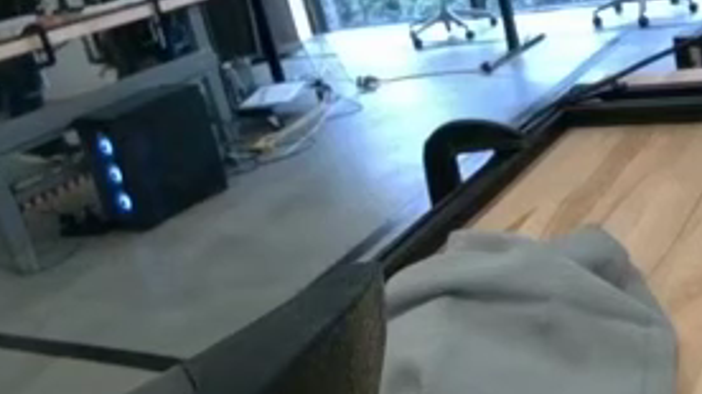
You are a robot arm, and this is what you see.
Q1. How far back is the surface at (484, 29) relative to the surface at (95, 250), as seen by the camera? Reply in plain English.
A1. The surface at (484, 29) is farther from the camera than the surface at (95, 250) by 1.95 meters.

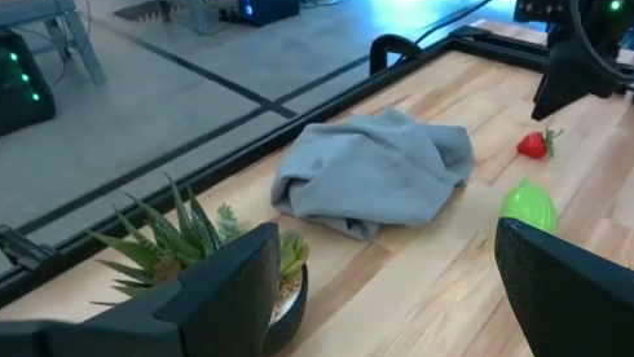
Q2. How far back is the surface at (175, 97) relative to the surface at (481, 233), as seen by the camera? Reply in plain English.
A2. The surface at (175, 97) is farther from the camera than the surface at (481, 233) by 2.23 meters.

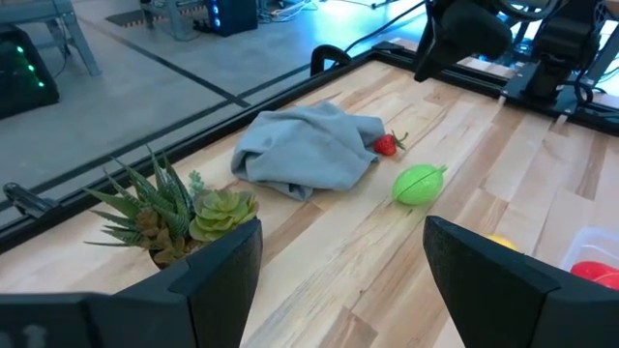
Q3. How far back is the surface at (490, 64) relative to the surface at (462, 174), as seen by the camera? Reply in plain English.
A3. The surface at (490, 64) is farther from the camera than the surface at (462, 174) by 0.30 meters.

